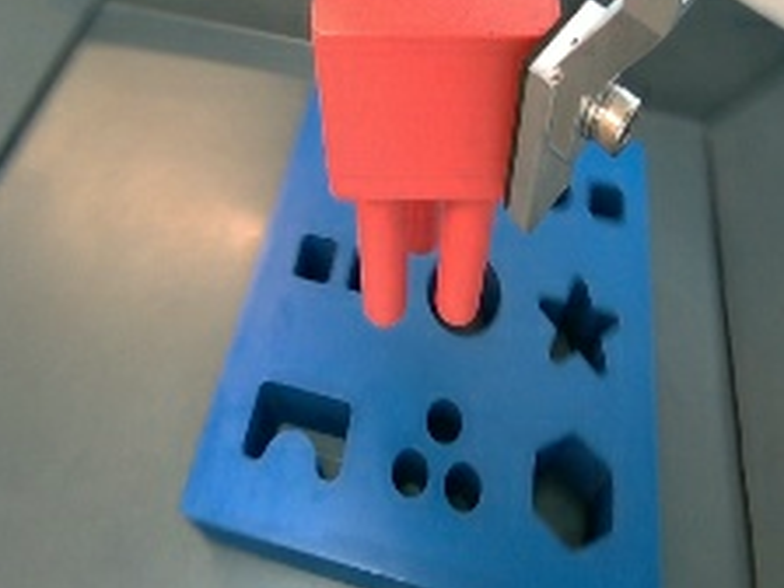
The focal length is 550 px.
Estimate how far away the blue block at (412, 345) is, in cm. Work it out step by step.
Actual size ≈ 22.3 cm
Opposite edges: (249, 302), (652, 408)
Apparent size = √((652 - 249)² + (408 - 302)²) = 417 px
Distance from the camera = focal length · actual size / apparent size = 550 · 22.3 / 417 = 29.4 cm
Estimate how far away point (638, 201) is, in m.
0.346
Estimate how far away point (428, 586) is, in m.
0.248
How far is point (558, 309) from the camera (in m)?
0.321
